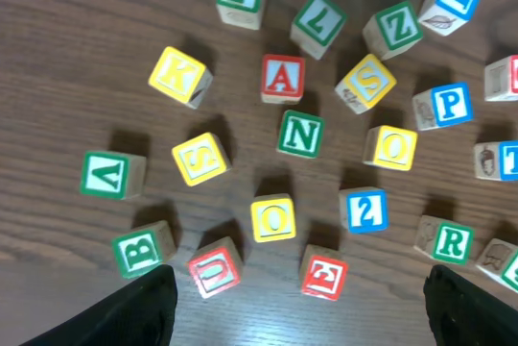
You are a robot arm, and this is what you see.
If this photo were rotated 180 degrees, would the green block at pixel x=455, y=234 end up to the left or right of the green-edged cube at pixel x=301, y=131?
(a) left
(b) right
a
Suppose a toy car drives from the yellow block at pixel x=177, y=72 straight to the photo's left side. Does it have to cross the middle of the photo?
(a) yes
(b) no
b
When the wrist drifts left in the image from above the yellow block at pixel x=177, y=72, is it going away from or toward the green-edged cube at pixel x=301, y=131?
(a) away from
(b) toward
a
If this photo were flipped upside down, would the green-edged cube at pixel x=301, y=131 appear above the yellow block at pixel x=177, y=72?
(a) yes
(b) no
a
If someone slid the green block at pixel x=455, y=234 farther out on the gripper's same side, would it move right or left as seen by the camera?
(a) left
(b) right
b
